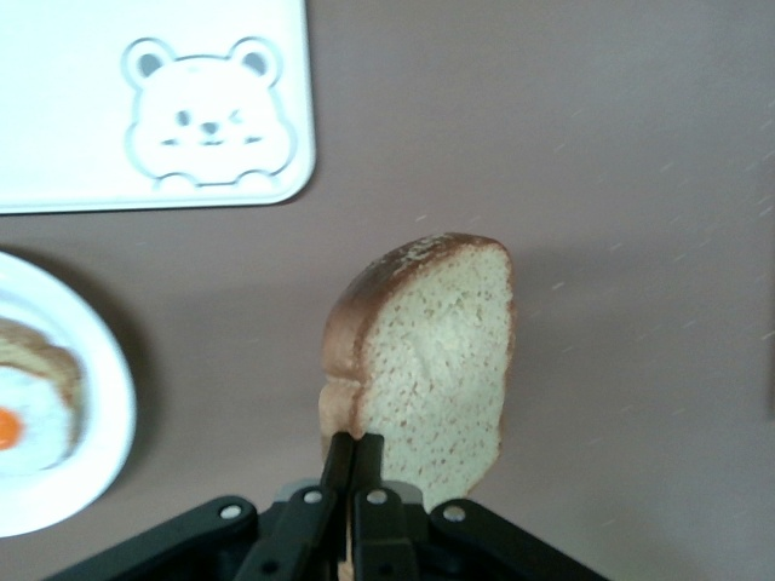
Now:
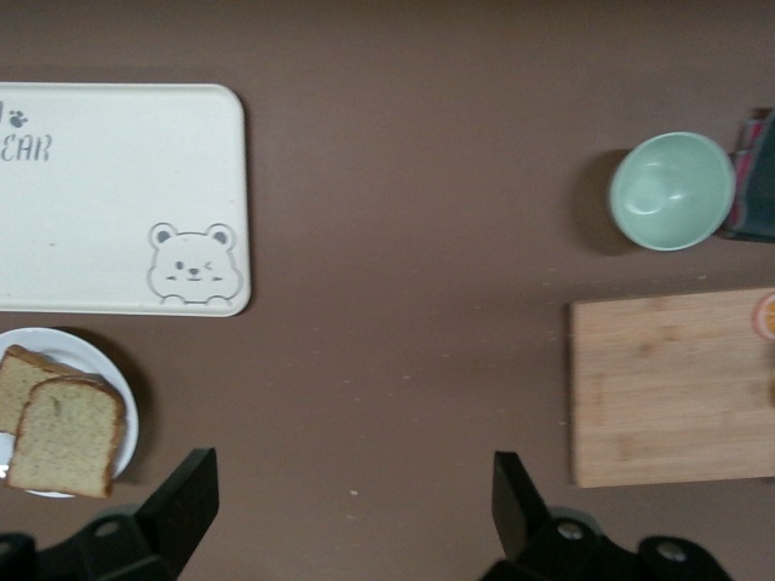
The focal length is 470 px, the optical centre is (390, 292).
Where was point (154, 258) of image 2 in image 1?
[136, 106]
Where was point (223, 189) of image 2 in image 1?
out of view
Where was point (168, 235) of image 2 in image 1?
[159, 62]
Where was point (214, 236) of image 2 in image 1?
[244, 61]
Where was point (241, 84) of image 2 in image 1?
out of view
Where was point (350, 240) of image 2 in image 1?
[475, 62]
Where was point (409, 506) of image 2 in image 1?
[556, 475]
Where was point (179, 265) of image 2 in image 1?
[183, 118]
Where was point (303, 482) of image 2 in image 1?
hidden
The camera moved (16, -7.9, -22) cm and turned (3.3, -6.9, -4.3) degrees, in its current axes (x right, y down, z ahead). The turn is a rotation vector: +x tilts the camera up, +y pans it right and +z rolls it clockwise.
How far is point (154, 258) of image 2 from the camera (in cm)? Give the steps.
In image 1: (136, 106)
Lens distortion: small
Corrected for the turn = (136, 106) rotated by (-3.3, 6.9, 4.3) degrees = (222, 130)
Disparity in y = 130 - 258 = -128 px
Pixels from centre = 130 - 292 = -162 px
Depth = (focal length * move down - pixels from centre * move ahead) / disparity = (470 * (-7.9) - (-162) * (-22)) / (-128) = (-3713 - 3564) / (-128) = -7277 / (-128) = 56.9 cm
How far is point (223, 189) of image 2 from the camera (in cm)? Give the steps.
In image 1: out of view, so can't triangulate
Depth by eye ~ 54.5 cm
